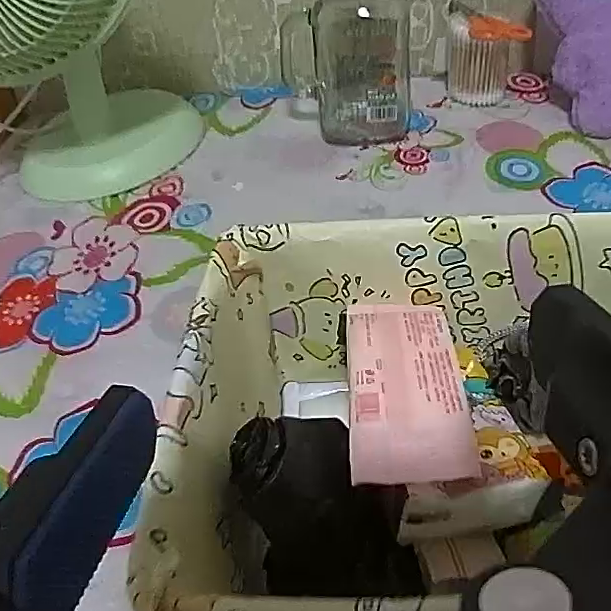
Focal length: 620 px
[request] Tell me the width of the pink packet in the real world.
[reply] Around 3.8 cm.
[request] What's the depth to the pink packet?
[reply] Around 19.6 cm.
